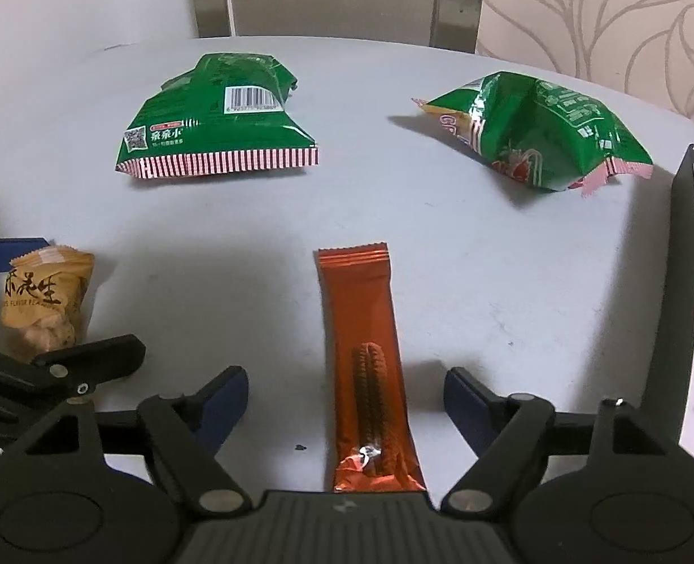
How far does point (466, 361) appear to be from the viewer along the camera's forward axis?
6.79 inches

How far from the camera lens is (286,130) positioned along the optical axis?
0.21 metres

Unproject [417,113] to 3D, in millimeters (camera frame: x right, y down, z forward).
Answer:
(54, -127, 300)

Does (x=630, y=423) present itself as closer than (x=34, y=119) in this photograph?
Yes

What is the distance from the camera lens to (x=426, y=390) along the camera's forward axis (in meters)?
0.16

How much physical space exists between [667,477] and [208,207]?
9.37 inches

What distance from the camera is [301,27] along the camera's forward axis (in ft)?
1.58

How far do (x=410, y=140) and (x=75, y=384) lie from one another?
24.5cm

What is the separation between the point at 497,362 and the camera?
172 mm

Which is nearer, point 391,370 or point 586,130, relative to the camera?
point 391,370

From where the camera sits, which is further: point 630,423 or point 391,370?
point 391,370

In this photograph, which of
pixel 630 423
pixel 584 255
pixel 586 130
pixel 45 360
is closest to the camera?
pixel 630 423

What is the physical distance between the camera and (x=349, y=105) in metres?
0.31

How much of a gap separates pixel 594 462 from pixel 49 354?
0.16m

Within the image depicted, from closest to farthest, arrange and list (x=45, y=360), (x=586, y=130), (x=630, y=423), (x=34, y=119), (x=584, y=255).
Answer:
(x=630, y=423) → (x=45, y=360) → (x=586, y=130) → (x=584, y=255) → (x=34, y=119)

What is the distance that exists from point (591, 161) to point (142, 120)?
24.0 centimetres

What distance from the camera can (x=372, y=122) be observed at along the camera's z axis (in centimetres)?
29.1

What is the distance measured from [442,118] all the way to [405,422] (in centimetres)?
19.3

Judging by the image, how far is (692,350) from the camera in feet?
0.41

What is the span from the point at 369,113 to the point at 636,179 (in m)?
0.21

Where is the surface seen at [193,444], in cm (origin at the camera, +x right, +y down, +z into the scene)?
(-2.9, 3.1, 7.2)

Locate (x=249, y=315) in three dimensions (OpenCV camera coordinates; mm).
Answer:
(-44, 15, 186)

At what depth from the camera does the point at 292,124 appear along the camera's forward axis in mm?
210
